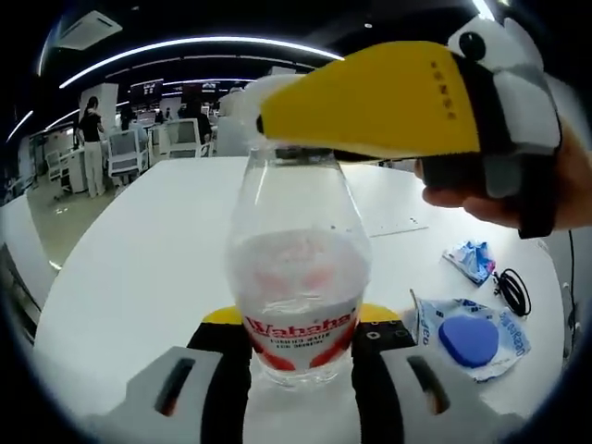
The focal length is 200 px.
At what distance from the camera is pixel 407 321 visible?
0.169m

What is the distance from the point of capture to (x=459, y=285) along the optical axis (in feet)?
0.728

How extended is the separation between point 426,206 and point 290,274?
24.57 inches

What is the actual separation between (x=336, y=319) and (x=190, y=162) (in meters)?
0.746

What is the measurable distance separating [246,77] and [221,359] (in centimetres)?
601.9

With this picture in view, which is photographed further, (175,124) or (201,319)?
(175,124)

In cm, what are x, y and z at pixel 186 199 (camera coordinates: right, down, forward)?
(-23.9, -4.4, 35.3)

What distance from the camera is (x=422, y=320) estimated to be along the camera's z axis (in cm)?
14.3

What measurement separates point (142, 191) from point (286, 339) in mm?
510

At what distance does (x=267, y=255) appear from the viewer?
0.200 ft

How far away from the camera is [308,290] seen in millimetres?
61

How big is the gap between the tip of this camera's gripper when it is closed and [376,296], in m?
0.126

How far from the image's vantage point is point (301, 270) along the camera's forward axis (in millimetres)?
61

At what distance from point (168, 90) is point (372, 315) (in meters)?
5.363

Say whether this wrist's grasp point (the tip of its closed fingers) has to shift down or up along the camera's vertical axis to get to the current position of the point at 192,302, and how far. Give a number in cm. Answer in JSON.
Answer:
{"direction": "down", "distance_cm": 3.1}

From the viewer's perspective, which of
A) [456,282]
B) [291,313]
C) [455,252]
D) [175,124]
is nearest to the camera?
[291,313]

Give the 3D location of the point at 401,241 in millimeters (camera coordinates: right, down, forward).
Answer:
(182, 39, 321)

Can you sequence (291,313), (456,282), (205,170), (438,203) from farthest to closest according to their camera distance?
1. (205,170)
2. (456,282)
3. (438,203)
4. (291,313)

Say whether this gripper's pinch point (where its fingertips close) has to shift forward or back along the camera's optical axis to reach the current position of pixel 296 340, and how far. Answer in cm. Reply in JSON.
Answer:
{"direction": "back", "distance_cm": 5.9}

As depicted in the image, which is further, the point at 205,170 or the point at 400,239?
the point at 205,170

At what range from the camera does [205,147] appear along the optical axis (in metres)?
2.076

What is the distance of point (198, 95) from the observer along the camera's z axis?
7.210 ft

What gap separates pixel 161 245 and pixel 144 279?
68 mm

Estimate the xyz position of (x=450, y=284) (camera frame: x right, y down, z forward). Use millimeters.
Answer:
(231, 99, 225)

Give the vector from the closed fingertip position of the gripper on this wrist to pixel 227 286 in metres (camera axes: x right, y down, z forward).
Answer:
(-0.077, 0.020, 0.066)

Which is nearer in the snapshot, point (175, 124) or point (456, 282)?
point (456, 282)

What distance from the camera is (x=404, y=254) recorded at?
0.934 ft
